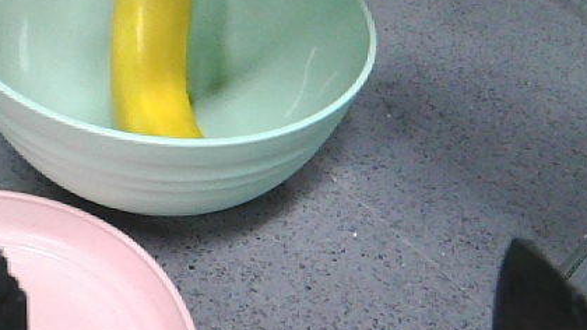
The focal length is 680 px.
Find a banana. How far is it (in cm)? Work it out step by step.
Location: (154, 10)
Edge pixels: (114, 9), (190, 8)
Size in pixels = sqrt((190 - 114)^2 + (9 - 8)^2) = 76 px
Actual size ≈ 3.8 cm
Depth = focal length * actual size / size in pixels = 680 * 3.8 / 76 = 34.0 cm
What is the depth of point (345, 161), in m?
0.407
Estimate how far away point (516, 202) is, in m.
0.408
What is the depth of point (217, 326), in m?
0.312
